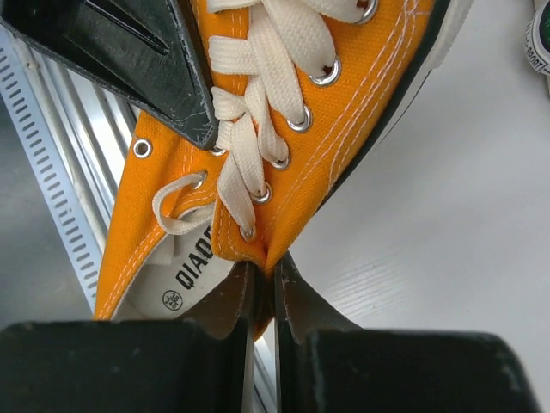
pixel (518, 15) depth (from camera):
297 millimeters.
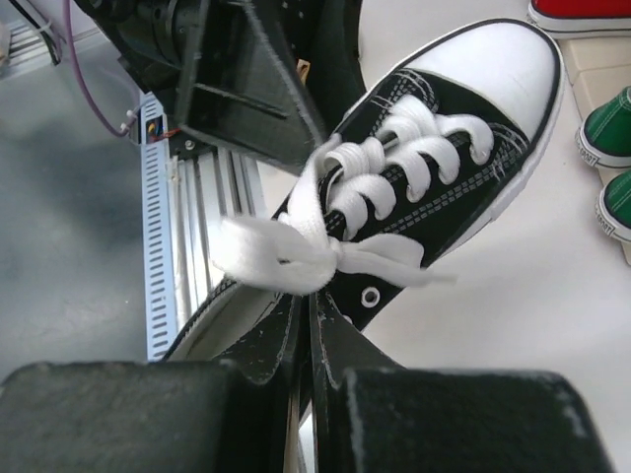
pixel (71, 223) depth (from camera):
547 millimeters.
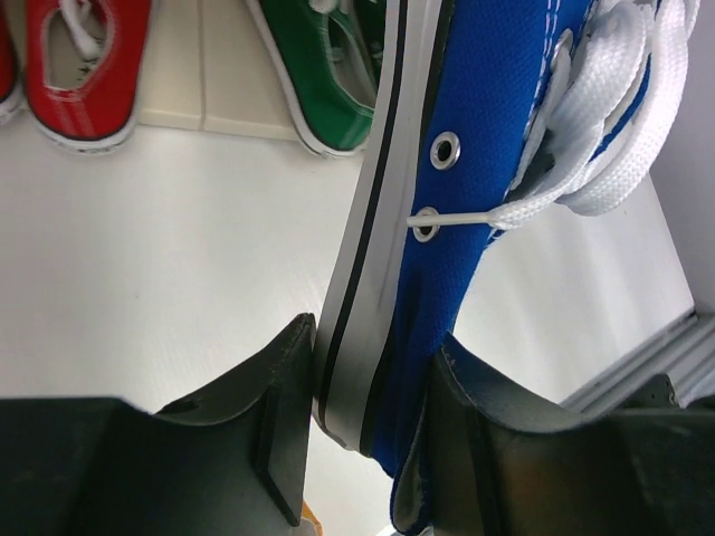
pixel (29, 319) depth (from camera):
305 millimeters.
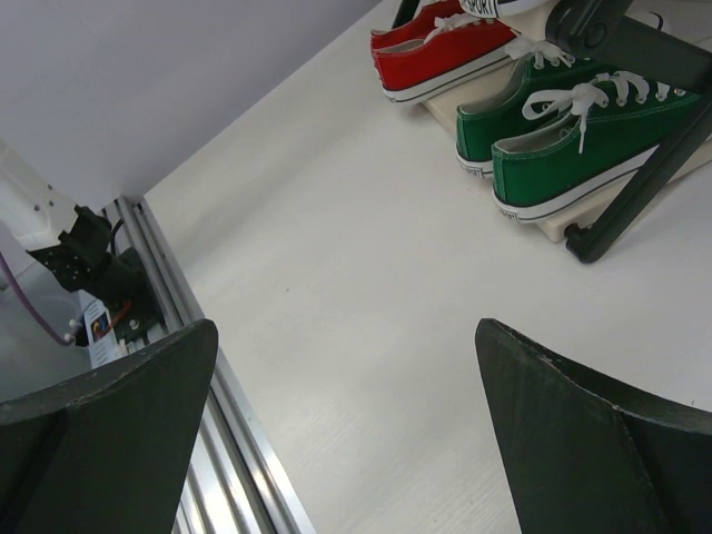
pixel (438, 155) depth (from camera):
550 millimeters.
